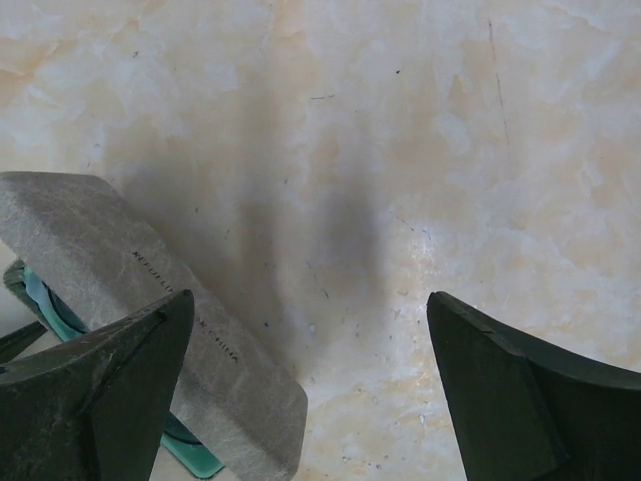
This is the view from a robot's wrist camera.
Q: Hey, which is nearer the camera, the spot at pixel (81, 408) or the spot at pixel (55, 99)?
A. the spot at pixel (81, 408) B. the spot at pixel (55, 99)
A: A. the spot at pixel (81, 408)
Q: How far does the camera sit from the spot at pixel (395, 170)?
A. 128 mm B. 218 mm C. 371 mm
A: B. 218 mm
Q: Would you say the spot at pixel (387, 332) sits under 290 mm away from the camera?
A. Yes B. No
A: A. Yes
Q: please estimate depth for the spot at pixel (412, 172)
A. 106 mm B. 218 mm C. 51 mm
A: B. 218 mm
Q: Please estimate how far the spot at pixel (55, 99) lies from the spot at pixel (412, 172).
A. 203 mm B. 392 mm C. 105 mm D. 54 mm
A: A. 203 mm
